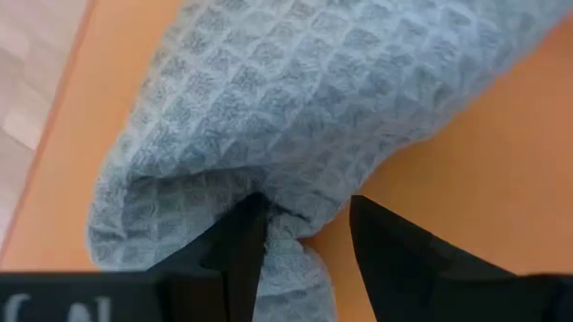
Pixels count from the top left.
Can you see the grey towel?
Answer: Yep.
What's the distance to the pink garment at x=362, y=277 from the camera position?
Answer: No pink garment in this image.
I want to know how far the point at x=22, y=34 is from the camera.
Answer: 127 mm.
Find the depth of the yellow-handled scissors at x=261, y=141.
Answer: Not in the image.
